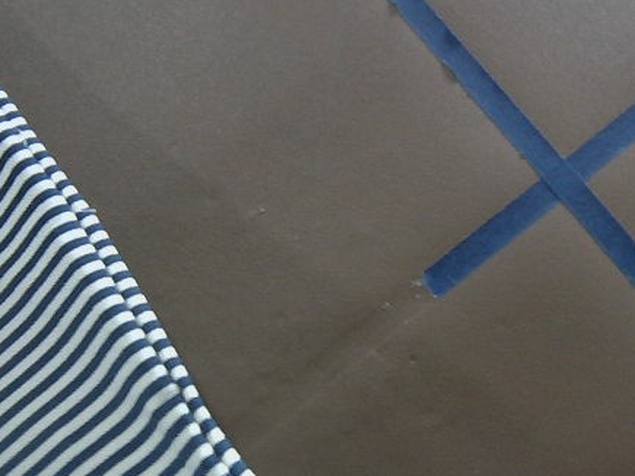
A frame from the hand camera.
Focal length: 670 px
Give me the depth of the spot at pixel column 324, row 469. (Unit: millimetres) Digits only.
214
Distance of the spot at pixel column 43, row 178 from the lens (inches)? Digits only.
8.1
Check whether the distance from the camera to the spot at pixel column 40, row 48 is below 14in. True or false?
True.
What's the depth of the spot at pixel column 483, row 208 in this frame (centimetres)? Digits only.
23.2
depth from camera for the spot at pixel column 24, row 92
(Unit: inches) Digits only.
9.4
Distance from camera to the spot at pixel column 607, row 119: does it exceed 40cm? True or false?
False.
